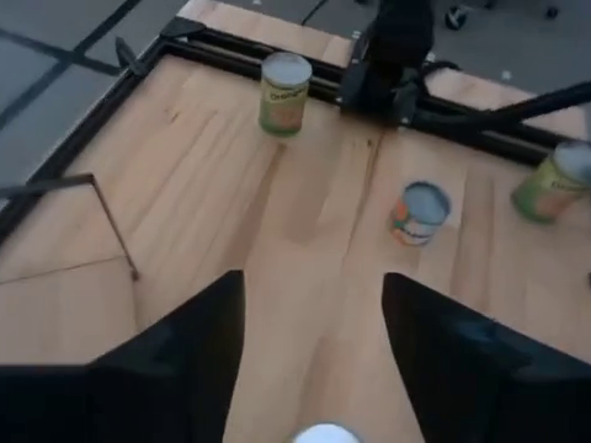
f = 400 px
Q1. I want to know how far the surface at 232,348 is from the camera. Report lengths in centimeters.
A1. Roughly 8.9 cm.

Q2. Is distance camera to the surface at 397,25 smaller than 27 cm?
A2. No.

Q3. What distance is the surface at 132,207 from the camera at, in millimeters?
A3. 510 mm from the camera.

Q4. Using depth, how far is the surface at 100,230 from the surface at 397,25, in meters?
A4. I get 0.461 m.

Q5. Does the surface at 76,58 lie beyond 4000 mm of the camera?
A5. No.

